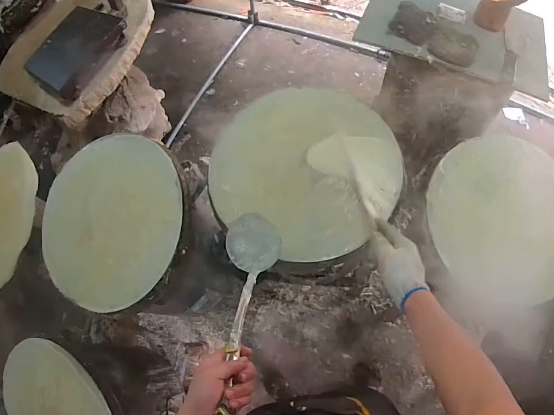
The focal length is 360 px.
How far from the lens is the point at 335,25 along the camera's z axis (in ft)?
6.425

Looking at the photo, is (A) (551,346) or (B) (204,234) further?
(B) (204,234)

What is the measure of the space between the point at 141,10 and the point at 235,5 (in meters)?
1.266

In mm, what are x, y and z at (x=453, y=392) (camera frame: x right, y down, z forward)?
(189, 225, 346)

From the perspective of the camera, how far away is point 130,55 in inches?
41.77

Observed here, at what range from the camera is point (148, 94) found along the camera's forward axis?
141.4 cm

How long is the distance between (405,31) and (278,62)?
1.283 m

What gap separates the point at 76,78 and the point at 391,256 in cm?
107.9

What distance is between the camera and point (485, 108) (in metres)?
0.729

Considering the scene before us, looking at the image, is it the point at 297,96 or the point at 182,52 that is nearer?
the point at 297,96

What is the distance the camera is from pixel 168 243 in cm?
69.2

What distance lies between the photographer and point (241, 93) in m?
1.893

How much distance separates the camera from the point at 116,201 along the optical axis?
0.715m

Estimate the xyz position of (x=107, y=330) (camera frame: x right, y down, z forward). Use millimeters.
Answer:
(-578, 391, 1033)

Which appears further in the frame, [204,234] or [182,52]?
[182,52]

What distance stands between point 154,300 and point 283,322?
0.808 metres

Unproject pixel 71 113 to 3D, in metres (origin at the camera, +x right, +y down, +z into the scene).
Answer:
(-0.672, -0.266, 0.976)

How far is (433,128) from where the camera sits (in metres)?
0.869

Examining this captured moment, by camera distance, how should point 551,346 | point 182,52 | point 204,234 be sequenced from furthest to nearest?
point 182,52 > point 204,234 > point 551,346

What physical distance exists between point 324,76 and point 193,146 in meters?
0.756

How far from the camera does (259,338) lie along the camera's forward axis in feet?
4.545

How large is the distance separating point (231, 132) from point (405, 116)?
490 millimetres

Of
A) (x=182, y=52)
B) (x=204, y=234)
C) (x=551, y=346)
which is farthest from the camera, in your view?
(x=182, y=52)
